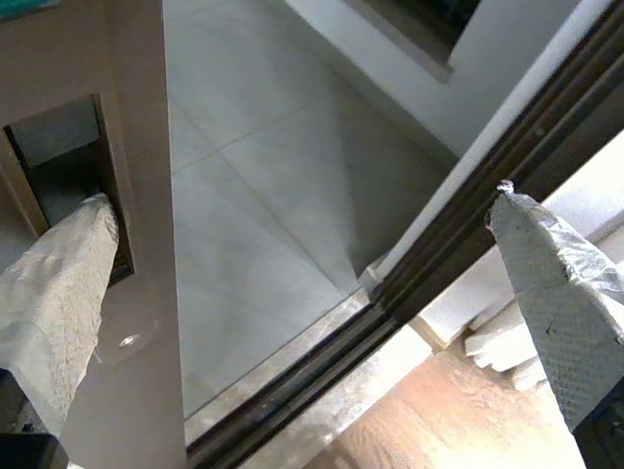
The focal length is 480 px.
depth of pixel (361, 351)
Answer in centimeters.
120.4 centimeters
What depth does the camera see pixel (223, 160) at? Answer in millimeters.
1491 millimeters
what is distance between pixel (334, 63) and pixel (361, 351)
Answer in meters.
1.053 meters
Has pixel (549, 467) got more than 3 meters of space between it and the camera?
Nope
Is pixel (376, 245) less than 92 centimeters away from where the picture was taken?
Nope
